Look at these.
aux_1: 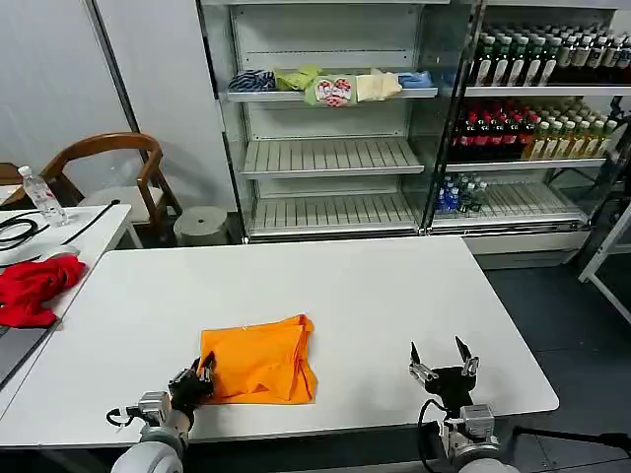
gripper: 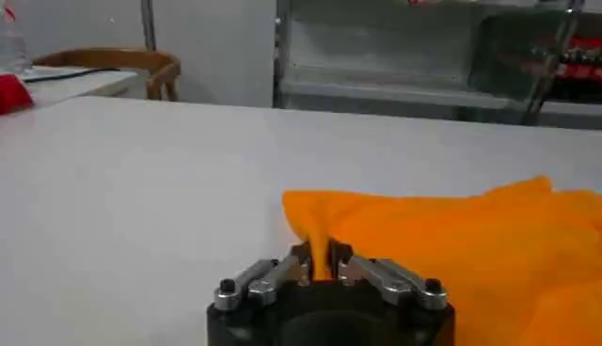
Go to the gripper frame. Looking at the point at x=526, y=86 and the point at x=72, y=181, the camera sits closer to the point at x=72, y=181.
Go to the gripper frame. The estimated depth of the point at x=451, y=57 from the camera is 150.2 centimetres.
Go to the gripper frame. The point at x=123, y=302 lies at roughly 17.1 centimetres from the camera.
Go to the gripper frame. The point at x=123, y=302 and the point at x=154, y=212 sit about 8.5 centimetres from each other.
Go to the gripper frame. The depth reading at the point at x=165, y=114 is 44.0 centimetres.
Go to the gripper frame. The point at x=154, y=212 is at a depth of 24.3 centimetres.
